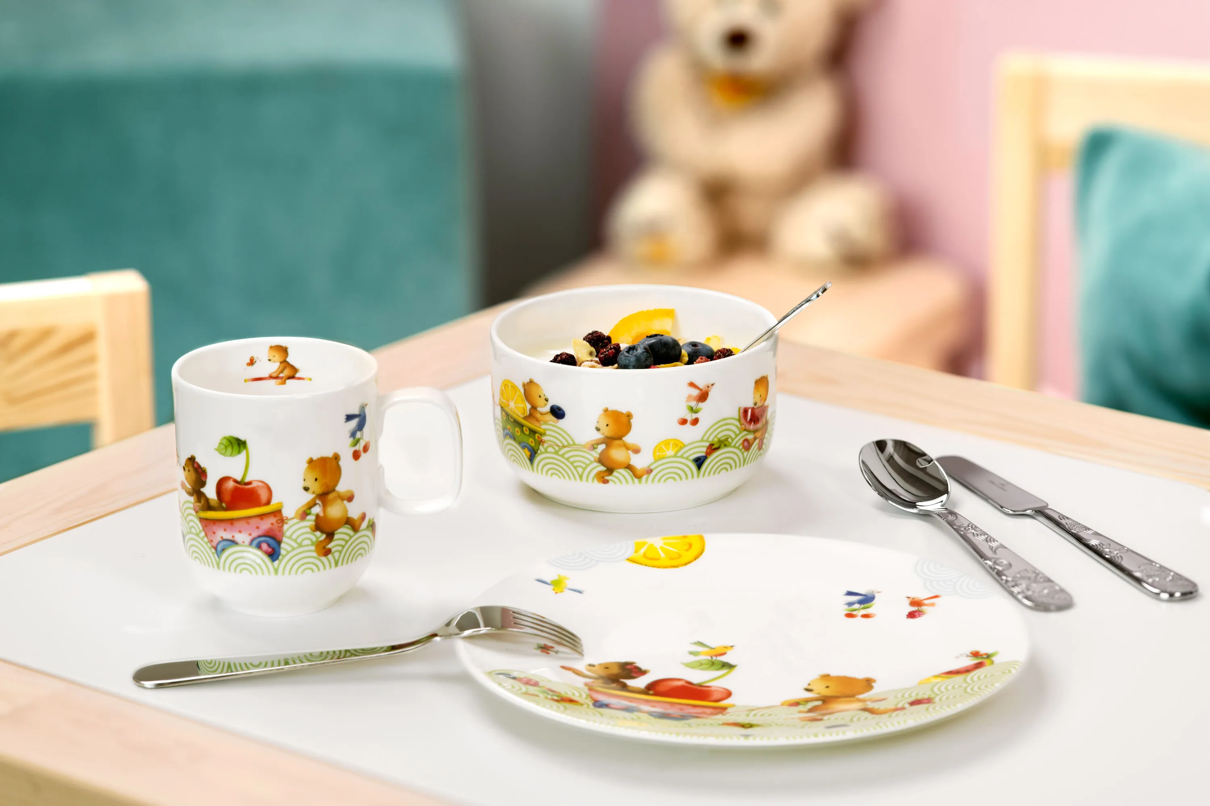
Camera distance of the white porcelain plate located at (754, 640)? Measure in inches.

roughly 29.5 in

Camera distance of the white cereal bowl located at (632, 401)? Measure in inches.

roughly 33.0 in

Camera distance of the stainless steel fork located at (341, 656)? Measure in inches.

roughly 28.4 in

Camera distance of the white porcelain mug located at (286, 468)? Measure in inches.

roughly 29.6 in

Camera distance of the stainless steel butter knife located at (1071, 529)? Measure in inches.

roughly 32.9 in

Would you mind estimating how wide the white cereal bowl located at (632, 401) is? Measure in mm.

roughly 122 mm

